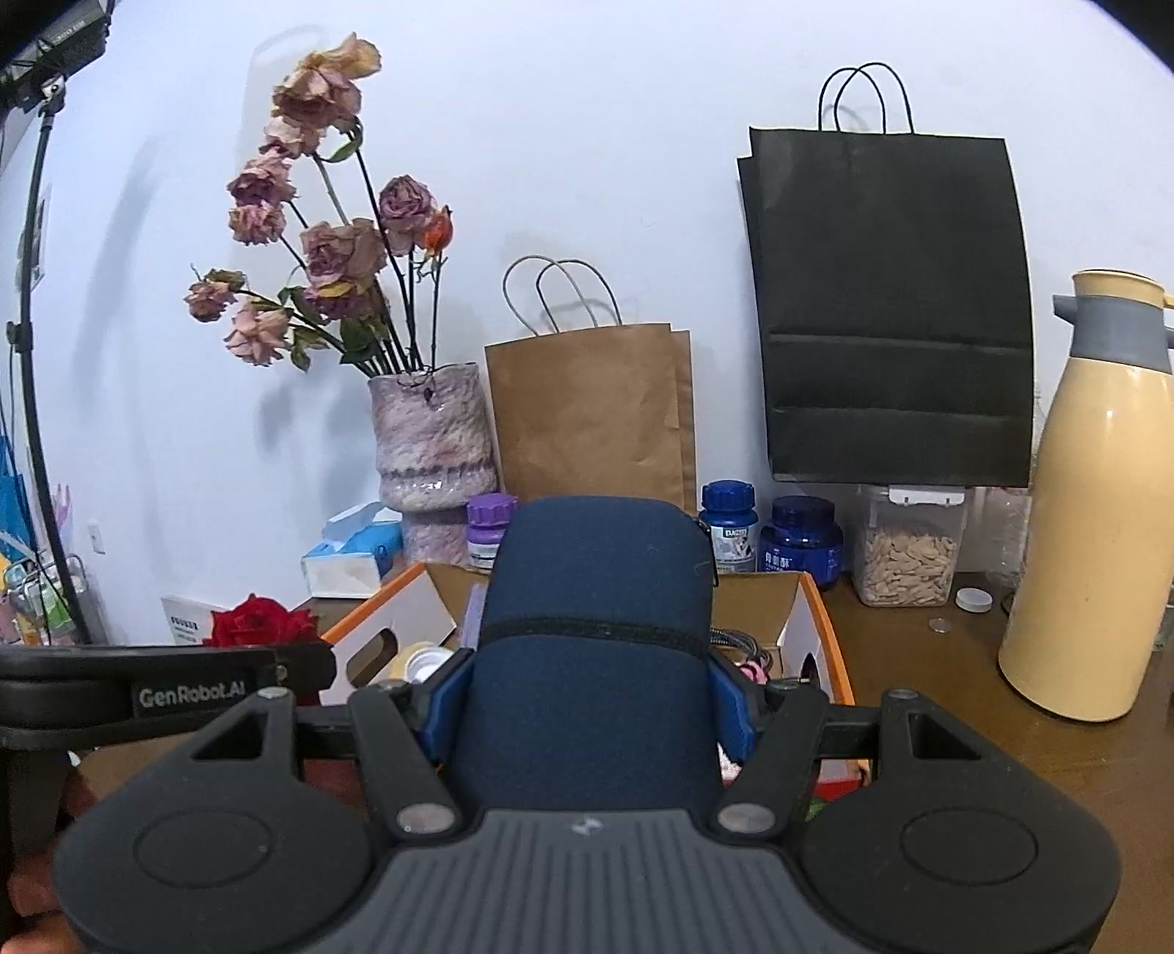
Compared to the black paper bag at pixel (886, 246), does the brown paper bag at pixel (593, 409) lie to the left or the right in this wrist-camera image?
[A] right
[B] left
B
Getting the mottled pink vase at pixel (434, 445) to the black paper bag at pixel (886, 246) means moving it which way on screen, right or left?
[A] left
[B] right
B
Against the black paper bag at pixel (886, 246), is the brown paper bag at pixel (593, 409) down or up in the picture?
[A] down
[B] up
A
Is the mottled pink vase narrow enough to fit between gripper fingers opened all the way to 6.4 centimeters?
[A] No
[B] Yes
A
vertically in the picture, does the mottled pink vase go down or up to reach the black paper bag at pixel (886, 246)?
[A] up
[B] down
A
